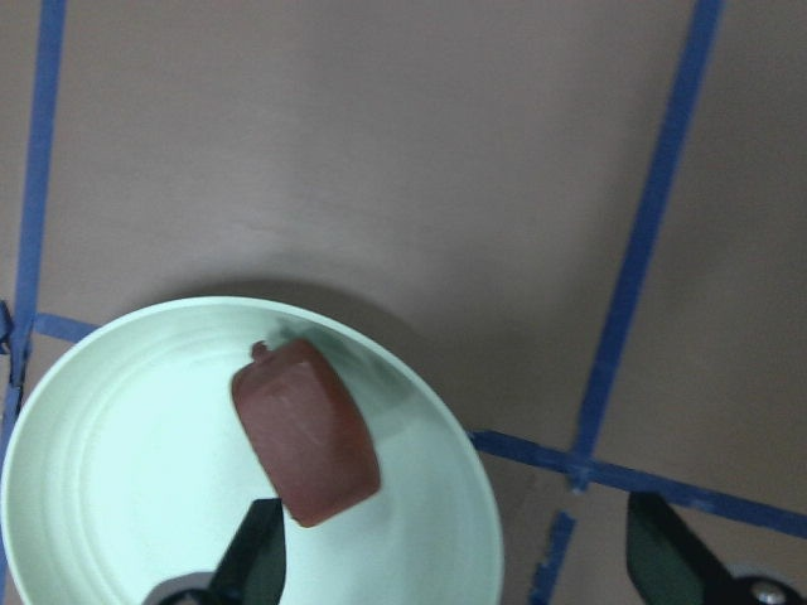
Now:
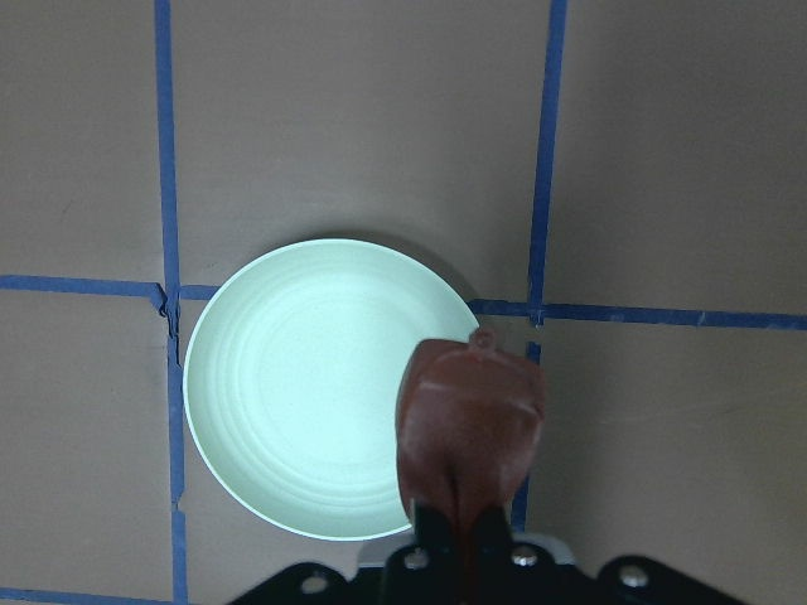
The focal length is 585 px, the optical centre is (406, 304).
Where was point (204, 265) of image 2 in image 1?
[79, 289]
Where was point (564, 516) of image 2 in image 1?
out of view
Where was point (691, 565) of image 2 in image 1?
out of view
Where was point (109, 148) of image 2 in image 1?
out of view
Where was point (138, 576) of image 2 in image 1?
out of view
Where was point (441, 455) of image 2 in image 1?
moved
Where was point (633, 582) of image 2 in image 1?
on the gripper
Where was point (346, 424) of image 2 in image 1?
hidden
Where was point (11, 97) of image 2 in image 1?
out of view
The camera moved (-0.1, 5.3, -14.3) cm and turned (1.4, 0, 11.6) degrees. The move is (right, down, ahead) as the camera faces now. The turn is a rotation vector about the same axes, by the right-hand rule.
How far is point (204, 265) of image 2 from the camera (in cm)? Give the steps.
In image 1: (79, 289)
Lens distortion: small
Without the rotation = (79, 289) rotated by (-1.4, 0, -11.6) degrees = (84, 369)
Shift in x = 84 - 204 = -120 px
Pixels from centre = 84 - 406 = -322 px
Depth = (focal length * move right - pixels from centre * move ahead) / shift = (585 * (-0.1) - (-322) * (-14.3)) / (-120) = (-58.5 - 4604.6) / (-120) = -4663.1 / (-120) = 38.9 cm
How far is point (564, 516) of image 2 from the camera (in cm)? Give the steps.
In image 1: out of view, so can't triangulate
Depth: about 40.5 cm
